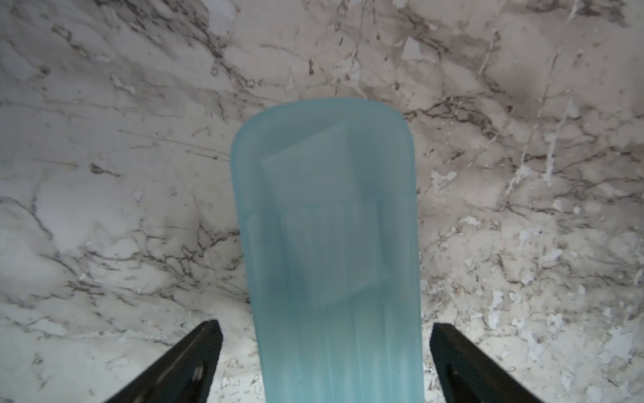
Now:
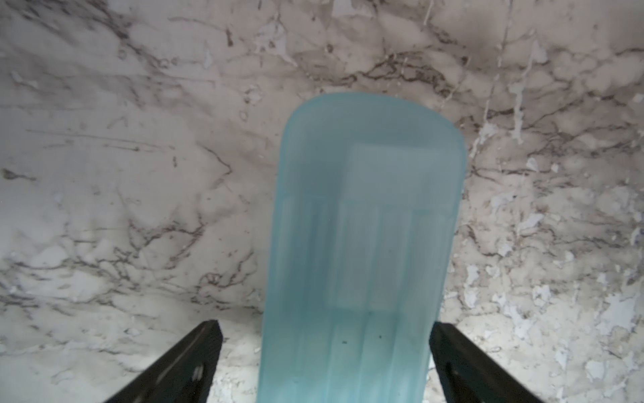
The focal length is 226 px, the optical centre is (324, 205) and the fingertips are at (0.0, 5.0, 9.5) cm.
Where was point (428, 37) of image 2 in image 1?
[481, 85]
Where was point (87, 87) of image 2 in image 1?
[179, 97]
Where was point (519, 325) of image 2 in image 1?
[533, 349]
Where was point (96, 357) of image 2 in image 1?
[150, 347]
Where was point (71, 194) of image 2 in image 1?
[150, 193]
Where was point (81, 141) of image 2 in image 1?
[166, 145]
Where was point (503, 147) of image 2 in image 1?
[534, 188]
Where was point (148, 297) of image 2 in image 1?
[206, 295]
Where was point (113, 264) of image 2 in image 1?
[179, 261]
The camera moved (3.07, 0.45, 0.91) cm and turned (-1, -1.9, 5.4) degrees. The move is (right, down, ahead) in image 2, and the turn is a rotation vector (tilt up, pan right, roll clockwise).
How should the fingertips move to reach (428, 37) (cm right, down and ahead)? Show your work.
In image 1: (481, 85)
Lens distortion: small
With the camera's turn undone = (481, 85) rotated by (1, 1.9, -5.4) degrees = (481, 62)
Parallax in x = 481 - 428 = 53 px
Pixels from centre = 481 - 324 = 157 px
Depth = (focal length × move right - pixels from centre × move ahead) / parallax = (226 × 3.07 - 157 × 0.91) / 53 = (693.82 - 142.87) / 53 = 550.95 / 53 = 10.4 cm
Right of the camera ≈ 4.8 cm
Down from the camera ≈ -7.3 cm
Offset = (right, down, depth) - fingertips = (4.8, -7.3, 10.4) - (0.0, 5.0, 9.5) = (4.8, -12.3, 0.9) cm
Is that point where the fingertips would close? no
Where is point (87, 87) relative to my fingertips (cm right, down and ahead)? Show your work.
In image 1: (179, 97)
Lens distortion: small
With the camera's turn undone = (179, 97) rotated by (1, 1.9, -5.4) degrees = (179, 108)
Parallax in x = 179 - 87 = 92 px
Pixels from centre = 179 - 324 = -145 px
Depth = (focal length × move right - pixels from centre × move ahead) / parallax = (226 × 3.07 - (-145) × 0.91) / 92 = (693.82 - (-131.95)) / 92 = 825.77 / 92 = 9.0 cm
Right of the camera ≈ -9.5 cm
Down from the camera ≈ -4.4 cm
Offset = (right, down, depth) - fingertips = (-9.5, -4.4, 9.0) - (0.0, 5.0, 9.5) = (-9.5, -9.4, -0.5) cm
Is that point where the fingertips would close? no
